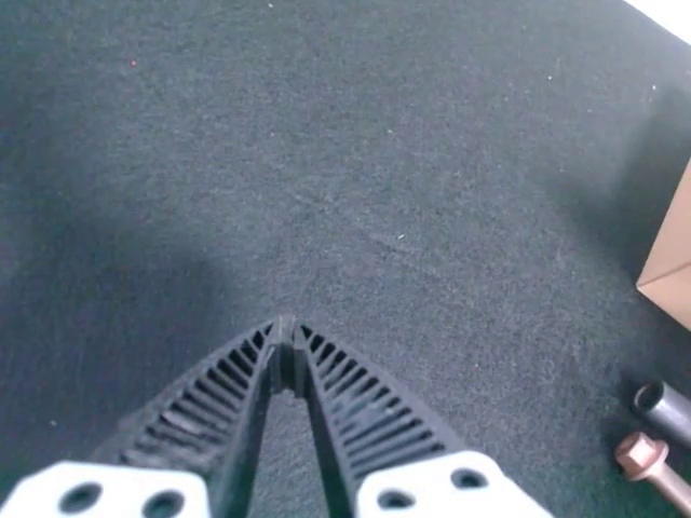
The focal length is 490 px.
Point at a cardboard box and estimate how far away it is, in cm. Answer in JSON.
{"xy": [669, 271], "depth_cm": 21.7}
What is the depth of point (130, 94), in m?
0.20
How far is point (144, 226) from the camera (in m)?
0.18
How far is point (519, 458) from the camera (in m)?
0.18
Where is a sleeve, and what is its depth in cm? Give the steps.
Location: (661, 408)
Endpoints: (658, 427), (681, 394)
Apparent size = √((681 − 658)² + (427 − 394)²) = 40 px
Physical size ≈ 1.6 cm
Depth = focal length × physical size / apparent size = 490 × 1.6 / 40 = 19.6 cm
